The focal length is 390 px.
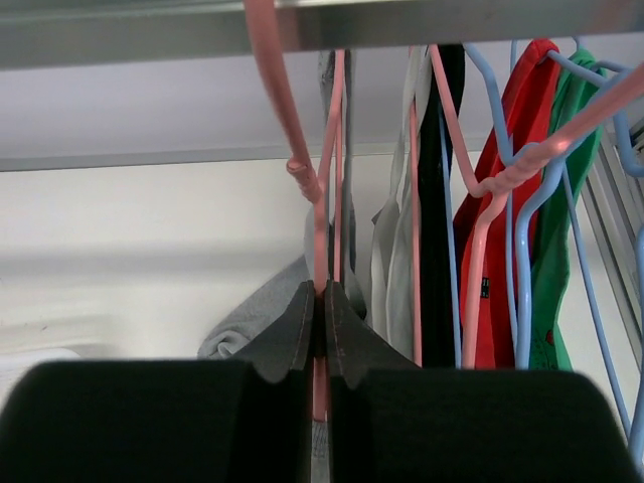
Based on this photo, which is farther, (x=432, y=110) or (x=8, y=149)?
(x=8, y=149)

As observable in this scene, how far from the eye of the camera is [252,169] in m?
0.624

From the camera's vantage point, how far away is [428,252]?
0.279 meters

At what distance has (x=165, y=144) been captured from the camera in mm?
634

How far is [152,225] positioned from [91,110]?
0.603 ft

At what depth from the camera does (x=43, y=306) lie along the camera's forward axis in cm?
55.8

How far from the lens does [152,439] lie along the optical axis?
0.030 m

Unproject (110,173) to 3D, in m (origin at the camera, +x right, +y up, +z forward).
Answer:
(-0.347, 0.119, 0.634)

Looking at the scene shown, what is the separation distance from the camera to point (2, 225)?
60.8 cm

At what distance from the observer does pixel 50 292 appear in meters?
0.565

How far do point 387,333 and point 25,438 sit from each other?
0.284 meters

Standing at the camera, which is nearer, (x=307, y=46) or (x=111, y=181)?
(x=307, y=46)

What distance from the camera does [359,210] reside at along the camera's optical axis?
590 millimetres

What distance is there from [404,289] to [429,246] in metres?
0.041

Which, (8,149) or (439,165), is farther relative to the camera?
(8,149)

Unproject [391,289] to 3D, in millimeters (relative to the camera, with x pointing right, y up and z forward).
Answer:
(53, -33, 303)

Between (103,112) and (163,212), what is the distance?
0.165m

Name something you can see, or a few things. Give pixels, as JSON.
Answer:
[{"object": "rail", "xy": [151, 25]}, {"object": "pink hanger", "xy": [292, 141]}]
